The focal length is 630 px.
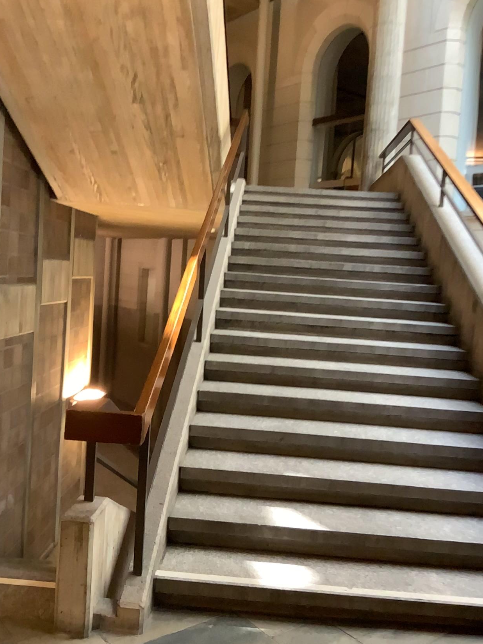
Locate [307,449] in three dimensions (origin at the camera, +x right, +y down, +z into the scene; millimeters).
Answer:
(396, 769, 3784)

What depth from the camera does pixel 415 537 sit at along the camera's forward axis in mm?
3217

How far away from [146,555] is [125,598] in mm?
221

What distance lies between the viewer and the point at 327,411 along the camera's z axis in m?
4.06

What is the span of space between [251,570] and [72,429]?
1116 millimetres

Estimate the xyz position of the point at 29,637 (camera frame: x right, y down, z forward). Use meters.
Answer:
(-0.88, 1.30, 2.64)

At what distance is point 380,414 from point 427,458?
43 cm

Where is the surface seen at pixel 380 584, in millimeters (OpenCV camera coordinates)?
(647, 1222, 2945)

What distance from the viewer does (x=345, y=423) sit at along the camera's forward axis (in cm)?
399

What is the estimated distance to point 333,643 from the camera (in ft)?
8.97

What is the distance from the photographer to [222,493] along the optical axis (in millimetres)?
3490

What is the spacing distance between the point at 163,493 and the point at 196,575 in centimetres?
49

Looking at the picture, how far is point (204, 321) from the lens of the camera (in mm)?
4217

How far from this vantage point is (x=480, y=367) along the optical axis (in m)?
4.34

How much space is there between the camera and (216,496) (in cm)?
347

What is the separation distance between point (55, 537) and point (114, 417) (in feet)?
1.96

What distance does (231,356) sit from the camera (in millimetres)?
4555
